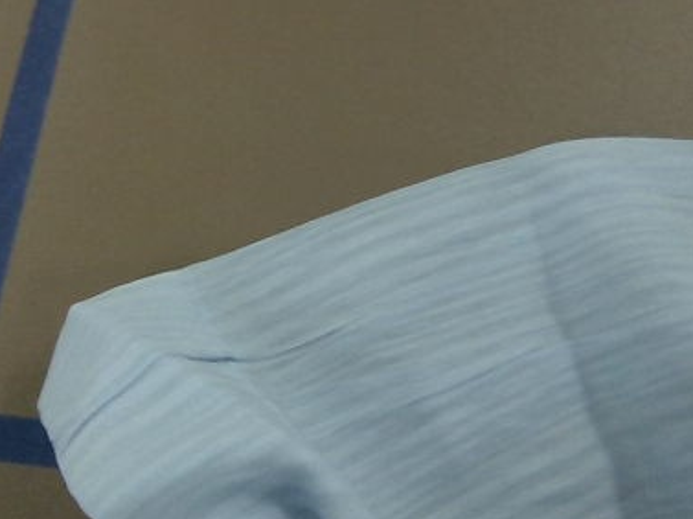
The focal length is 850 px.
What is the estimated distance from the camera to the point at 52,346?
195 mm

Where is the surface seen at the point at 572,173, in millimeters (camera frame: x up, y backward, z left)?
(21, -213, -55)

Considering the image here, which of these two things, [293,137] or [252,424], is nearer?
[252,424]

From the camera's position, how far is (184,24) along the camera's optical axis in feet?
0.732

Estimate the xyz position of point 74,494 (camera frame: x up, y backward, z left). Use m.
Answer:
(-0.046, -0.166, 0.053)

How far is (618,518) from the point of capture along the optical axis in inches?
7.78

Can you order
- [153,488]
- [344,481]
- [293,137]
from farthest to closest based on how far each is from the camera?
[293,137], [344,481], [153,488]

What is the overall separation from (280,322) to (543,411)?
62 mm

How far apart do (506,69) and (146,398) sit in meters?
0.128

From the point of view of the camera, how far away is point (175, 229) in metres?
0.207

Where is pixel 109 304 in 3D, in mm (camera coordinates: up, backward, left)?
(-10, -189, 53)

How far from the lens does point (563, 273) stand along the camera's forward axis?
0.207 metres

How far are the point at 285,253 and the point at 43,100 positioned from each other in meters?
0.076

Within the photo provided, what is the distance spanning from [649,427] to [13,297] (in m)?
0.147

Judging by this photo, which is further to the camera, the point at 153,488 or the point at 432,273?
the point at 432,273

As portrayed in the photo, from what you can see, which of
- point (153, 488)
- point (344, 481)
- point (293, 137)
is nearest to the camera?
point (153, 488)

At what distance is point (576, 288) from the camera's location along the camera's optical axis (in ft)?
0.675

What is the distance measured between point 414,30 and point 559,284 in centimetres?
7.8

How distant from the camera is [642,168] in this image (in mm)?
219

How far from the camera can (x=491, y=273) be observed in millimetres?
205

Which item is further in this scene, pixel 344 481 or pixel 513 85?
pixel 513 85

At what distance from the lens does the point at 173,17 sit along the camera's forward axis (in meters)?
0.223

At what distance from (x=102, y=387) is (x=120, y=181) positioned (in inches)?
2.21
